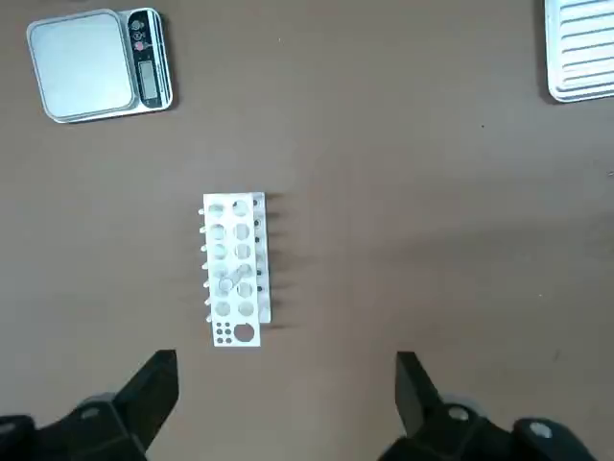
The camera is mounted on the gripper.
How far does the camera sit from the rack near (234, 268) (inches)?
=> Approx. 21.0 inches.
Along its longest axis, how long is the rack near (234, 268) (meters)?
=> Approx. 0.225 meters.
